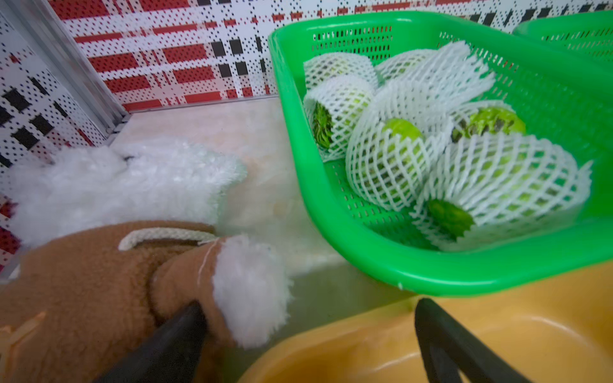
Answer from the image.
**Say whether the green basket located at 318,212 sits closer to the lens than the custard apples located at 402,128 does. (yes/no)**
Yes.

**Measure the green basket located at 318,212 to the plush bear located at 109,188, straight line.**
Approx. 12.8 cm.

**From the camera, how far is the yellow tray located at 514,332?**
Approx. 14.5 cm.

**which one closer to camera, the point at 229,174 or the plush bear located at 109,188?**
The plush bear located at 109,188.

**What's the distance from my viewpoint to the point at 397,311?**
Approx. 10.4 cm.

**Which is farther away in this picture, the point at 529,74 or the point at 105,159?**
The point at 529,74.

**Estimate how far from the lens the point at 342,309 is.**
Approx. 16.0 cm.

